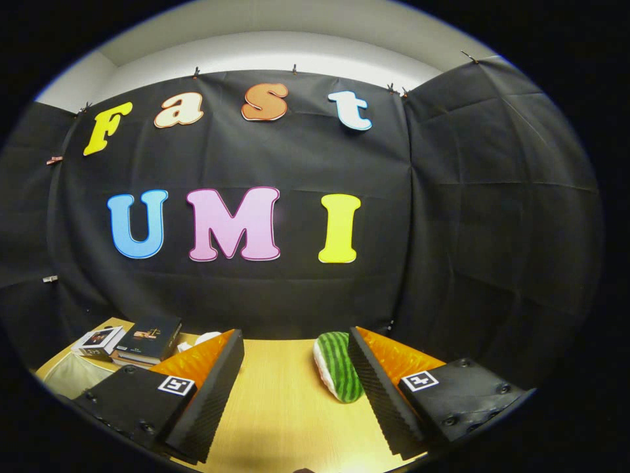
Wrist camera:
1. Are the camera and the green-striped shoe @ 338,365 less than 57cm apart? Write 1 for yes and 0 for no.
1
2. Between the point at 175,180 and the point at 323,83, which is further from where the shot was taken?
The point at 323,83.
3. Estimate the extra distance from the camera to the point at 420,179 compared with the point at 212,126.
23.5cm.
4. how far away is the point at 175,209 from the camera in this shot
69.8cm.
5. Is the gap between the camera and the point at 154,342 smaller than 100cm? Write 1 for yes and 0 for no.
1
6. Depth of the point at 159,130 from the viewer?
63.0cm.
